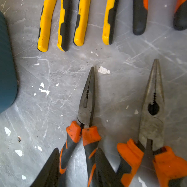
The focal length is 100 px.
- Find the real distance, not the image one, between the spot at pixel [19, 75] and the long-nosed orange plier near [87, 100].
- about 15.2 cm
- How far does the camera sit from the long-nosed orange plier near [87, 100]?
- about 12.7 cm
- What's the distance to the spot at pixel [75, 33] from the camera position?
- about 13.7 cm
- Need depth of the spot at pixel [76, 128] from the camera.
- about 12.1 cm
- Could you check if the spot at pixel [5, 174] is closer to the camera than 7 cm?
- no
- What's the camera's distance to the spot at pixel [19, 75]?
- about 18.1 cm
